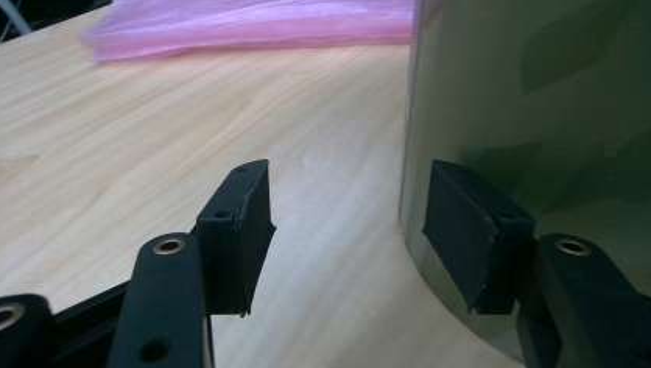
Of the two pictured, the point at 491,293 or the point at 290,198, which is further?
the point at 290,198

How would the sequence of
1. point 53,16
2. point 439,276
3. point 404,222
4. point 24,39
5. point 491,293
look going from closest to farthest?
point 491,293 → point 439,276 → point 404,222 → point 24,39 → point 53,16

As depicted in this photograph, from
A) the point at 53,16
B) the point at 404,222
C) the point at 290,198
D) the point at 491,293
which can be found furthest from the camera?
the point at 53,16

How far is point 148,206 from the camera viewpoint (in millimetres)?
195

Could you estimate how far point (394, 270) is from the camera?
0.554 ft

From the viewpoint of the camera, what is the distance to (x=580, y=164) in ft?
0.312

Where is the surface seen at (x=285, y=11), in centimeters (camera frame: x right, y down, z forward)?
(-3.3, -14.4, 28.1)

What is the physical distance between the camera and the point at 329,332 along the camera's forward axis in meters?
0.152

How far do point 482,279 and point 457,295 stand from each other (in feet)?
0.251

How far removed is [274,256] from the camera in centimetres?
17.5

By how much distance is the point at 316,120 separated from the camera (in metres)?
0.238

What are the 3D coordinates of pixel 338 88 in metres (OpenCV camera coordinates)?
(0.010, -0.074, 0.260)

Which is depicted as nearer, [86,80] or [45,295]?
[45,295]

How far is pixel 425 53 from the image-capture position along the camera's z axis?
0.393ft

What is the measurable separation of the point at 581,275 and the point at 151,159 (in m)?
0.226

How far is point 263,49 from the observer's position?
29.7cm

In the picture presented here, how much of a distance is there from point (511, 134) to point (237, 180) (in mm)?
83

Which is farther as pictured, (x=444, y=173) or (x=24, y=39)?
(x=24, y=39)

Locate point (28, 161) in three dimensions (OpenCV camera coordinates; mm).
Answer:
(-196, -15, 220)

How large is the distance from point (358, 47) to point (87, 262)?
0.253 meters

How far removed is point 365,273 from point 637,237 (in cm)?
10.7

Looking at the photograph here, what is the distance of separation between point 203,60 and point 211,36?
0.021m

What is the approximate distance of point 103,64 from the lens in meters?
0.289
